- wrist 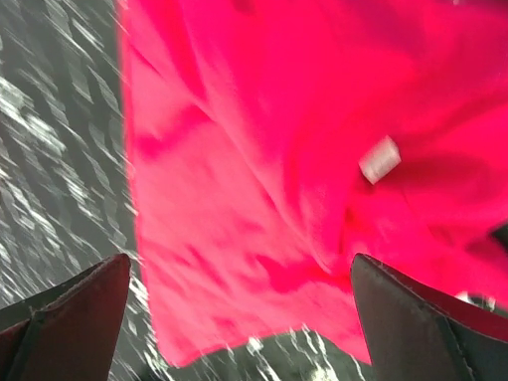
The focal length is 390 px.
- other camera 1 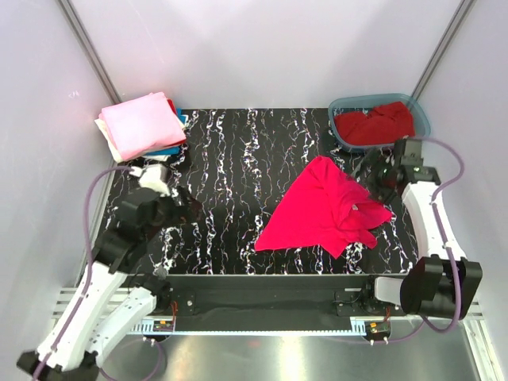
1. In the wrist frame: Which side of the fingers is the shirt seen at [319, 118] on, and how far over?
Right: 50 mm.
